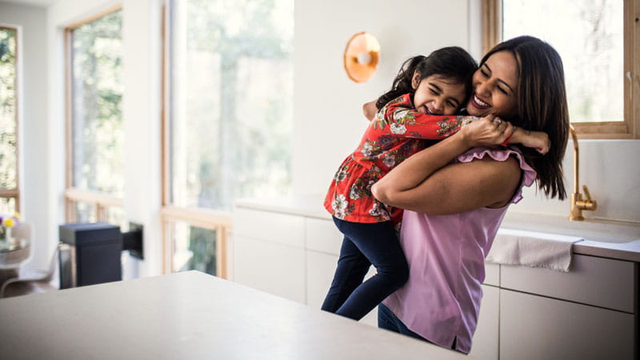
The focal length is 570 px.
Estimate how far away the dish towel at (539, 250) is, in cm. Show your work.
Edges: (491, 247), (572, 255)
Physical span ≈ 23.0 cm
Apparent span = √((572 − 491)² + (255 − 247)²) = 81 px
Distance from the camera = focal length × physical span ÷ apparent span = 570 × 23.0 ÷ 81 = 161.9 cm
